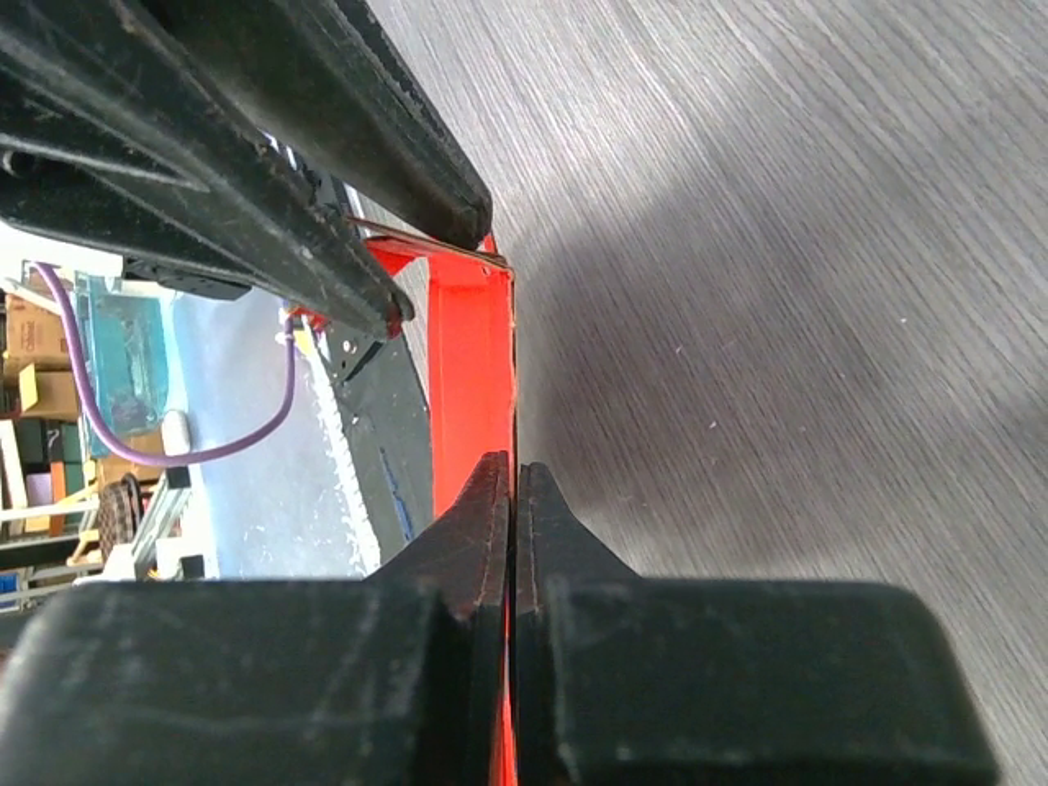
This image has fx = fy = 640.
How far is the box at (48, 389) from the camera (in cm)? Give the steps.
Real size ≈ 24.2 cm
Endpoints: (45, 416), (51, 372)
Size in pixels = √((51 - 45)² + (416 - 372)²) = 44 px
Depth = focal length × real size / size in pixels = 640 × 24.2 / 44 = 352.0 cm
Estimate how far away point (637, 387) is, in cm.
28.2
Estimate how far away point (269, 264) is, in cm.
10.3
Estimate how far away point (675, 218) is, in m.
0.266
